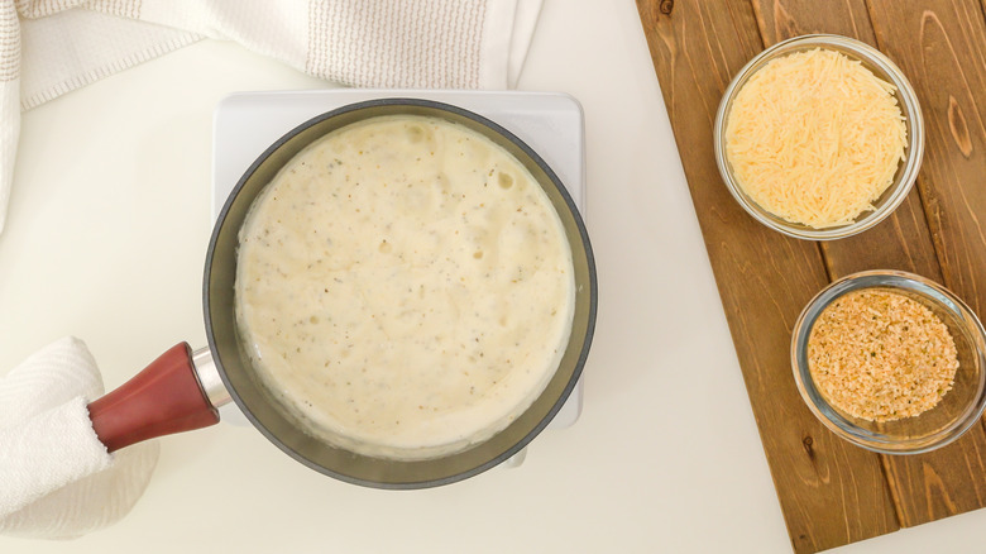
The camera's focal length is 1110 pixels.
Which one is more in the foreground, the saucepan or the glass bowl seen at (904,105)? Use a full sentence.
In the depth comparison of the saucepan and the glass bowl seen at (904,105), the closer one is the saucepan.
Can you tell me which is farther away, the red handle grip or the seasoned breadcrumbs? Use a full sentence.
Between the red handle grip and the seasoned breadcrumbs, the one lying at greater depth is the seasoned breadcrumbs.
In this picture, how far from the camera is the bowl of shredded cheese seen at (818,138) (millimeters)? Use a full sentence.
The bowl of shredded cheese seen at (818,138) has a depth from the camera of 635 mm.
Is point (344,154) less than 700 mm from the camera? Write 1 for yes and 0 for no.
1
